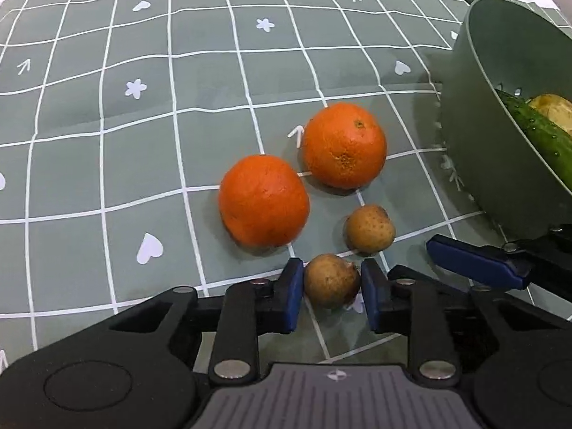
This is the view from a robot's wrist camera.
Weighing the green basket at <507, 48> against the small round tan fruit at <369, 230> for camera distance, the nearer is the small round tan fruit.
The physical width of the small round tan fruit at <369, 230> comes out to 0.9 in.
